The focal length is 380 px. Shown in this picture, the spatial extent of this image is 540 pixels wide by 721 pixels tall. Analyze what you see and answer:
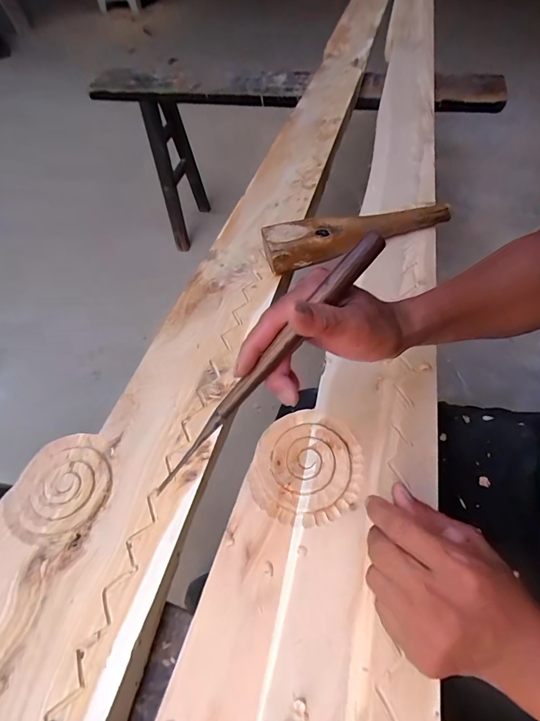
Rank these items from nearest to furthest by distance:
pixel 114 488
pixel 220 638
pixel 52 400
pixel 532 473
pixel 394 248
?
pixel 220 638
pixel 114 488
pixel 532 473
pixel 394 248
pixel 52 400

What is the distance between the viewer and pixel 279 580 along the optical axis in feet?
1.124

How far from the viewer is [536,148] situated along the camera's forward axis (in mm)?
1572

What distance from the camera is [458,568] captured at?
24.2 centimetres

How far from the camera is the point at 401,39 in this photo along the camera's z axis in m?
1.059

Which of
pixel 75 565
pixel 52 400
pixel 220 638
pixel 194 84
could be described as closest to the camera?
pixel 220 638

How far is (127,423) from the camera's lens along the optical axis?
44.1 centimetres

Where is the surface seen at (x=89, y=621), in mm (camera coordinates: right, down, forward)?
(-155, 226, 332)

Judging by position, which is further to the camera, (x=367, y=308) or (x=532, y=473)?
(x=532, y=473)

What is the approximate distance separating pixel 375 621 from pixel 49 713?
0.878ft

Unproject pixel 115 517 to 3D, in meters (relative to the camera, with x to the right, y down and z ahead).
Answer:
(-0.153, 0.156, 0.382)

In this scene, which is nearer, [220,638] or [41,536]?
[220,638]

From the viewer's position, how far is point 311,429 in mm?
421

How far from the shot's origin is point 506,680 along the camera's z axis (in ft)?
0.838

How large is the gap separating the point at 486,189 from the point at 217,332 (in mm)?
1535

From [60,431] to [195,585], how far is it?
2.505 ft

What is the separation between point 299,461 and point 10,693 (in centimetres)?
30.4

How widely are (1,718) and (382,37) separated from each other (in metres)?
1.547

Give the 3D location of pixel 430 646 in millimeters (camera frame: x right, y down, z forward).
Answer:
(101, 181, 243)

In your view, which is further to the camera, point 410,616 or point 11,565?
point 11,565

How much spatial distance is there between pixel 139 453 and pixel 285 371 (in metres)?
0.220

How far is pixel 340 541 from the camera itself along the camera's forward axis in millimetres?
356

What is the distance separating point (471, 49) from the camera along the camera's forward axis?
1364 mm
